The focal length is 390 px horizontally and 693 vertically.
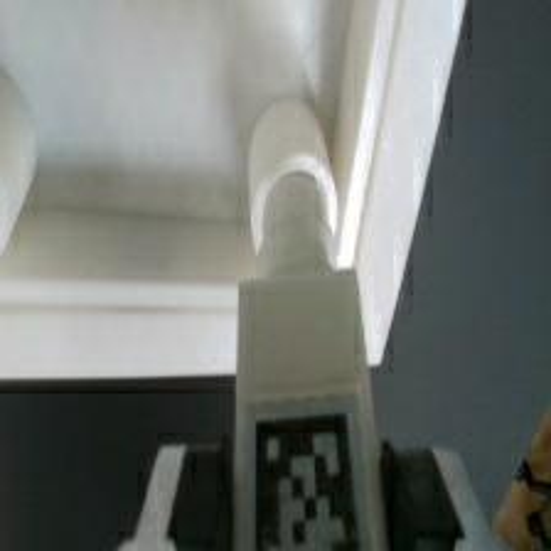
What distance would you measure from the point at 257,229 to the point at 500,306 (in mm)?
153

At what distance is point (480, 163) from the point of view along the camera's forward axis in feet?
0.597

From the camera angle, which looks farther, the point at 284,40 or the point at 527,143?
the point at 527,143

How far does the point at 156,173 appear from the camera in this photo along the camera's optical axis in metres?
0.161

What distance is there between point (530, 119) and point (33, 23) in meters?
0.203

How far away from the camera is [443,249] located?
0.198 m

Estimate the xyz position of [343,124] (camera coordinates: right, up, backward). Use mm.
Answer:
(25, 32, -152)

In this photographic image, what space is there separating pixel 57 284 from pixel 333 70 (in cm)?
11.5

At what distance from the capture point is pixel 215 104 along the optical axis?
154 mm

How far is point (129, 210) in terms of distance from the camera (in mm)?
166

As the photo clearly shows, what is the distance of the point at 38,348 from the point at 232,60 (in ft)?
0.329

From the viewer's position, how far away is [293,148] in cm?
13.7

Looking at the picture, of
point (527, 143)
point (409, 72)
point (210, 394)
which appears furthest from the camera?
point (210, 394)

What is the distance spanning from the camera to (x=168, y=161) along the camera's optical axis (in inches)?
6.30

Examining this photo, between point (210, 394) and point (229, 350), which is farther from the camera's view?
point (210, 394)

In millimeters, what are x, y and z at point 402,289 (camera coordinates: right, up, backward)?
(65, -5, -205)

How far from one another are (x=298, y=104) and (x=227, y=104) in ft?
0.093

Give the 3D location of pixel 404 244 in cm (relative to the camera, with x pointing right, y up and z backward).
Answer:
(5.0, 0.6, -15.7)

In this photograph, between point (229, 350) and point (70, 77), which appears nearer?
point (70, 77)

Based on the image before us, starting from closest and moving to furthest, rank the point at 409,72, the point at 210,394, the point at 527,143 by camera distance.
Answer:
the point at 409,72 < the point at 527,143 < the point at 210,394

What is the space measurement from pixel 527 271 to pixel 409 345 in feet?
0.215

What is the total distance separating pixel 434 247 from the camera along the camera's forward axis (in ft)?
0.646

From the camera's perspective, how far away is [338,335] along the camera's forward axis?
3.23 inches
